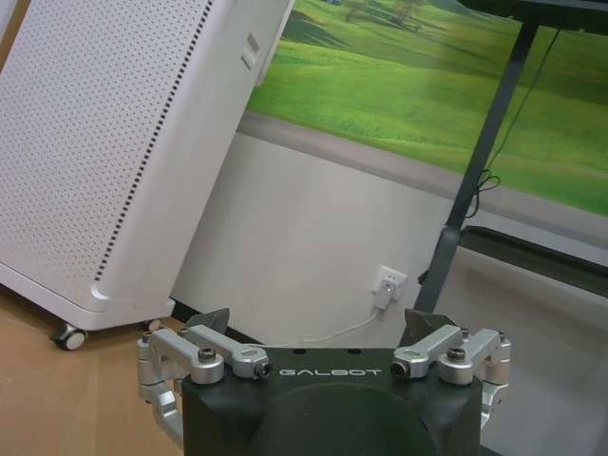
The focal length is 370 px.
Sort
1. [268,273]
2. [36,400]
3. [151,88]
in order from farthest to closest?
[268,273] → [151,88] → [36,400]

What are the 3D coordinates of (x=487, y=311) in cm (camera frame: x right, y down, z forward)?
(53.2, 22.6, 104.1)

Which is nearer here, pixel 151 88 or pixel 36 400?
pixel 36 400

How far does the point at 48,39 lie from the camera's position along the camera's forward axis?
928mm

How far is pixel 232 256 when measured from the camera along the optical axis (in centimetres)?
126.0

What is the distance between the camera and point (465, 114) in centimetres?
111.5

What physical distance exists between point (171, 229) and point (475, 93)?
96.7 cm

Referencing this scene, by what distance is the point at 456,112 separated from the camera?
112.2cm

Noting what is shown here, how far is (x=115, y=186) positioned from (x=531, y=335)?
1126 millimetres

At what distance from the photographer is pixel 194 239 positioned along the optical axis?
1307 millimetres

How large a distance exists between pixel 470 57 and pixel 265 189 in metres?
0.761

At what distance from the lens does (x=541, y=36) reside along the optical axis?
3.515 ft

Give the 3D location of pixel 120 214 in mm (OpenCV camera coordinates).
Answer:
(-394, -37, 817)

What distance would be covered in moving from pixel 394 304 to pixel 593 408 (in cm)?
55.1

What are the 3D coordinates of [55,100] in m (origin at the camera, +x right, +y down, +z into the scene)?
(-0.594, -0.320, 0.901)

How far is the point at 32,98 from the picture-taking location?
92.1cm

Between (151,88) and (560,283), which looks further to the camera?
(560,283)

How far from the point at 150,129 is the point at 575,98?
1.142 meters

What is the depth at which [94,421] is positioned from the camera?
634 mm

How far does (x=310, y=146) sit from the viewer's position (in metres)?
1.231

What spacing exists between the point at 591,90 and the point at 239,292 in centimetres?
119.8

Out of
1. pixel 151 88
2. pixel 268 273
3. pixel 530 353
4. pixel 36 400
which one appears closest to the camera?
pixel 36 400
